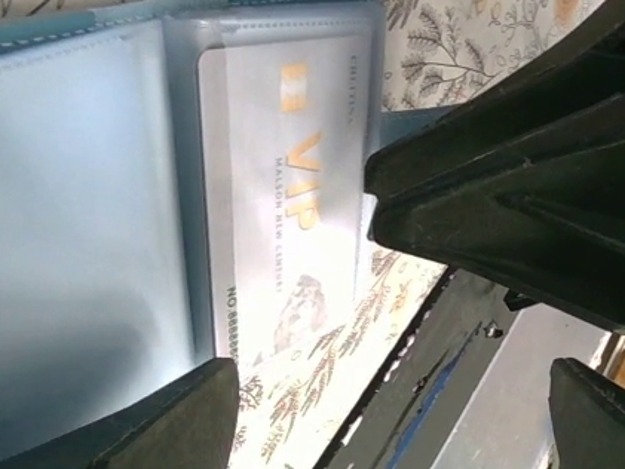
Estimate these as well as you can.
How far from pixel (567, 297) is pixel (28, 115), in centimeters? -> 13 cm
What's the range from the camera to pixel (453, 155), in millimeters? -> 186 mm
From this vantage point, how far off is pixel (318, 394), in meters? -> 0.25 m
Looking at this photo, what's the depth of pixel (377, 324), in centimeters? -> 27 cm
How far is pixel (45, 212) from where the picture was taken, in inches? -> 5 in
